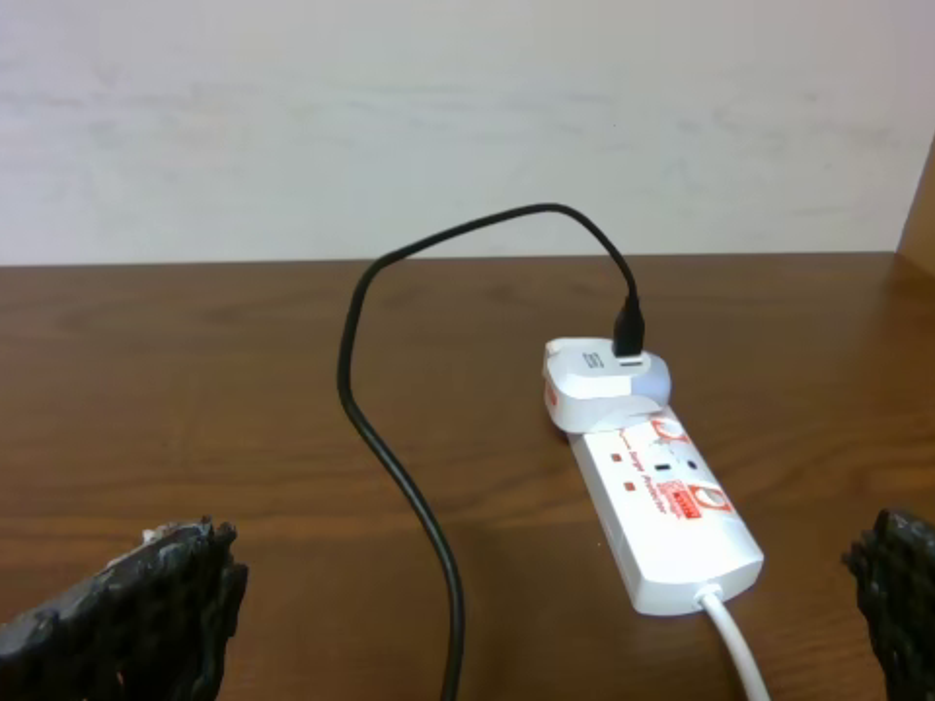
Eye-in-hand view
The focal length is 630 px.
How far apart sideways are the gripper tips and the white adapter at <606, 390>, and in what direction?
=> 1.6 inches to the right.
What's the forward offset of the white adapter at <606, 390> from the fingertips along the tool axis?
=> 9.1 inches.
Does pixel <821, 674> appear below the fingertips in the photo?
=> Yes.
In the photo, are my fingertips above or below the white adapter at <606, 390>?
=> Below.
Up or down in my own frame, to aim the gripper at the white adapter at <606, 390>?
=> Down.
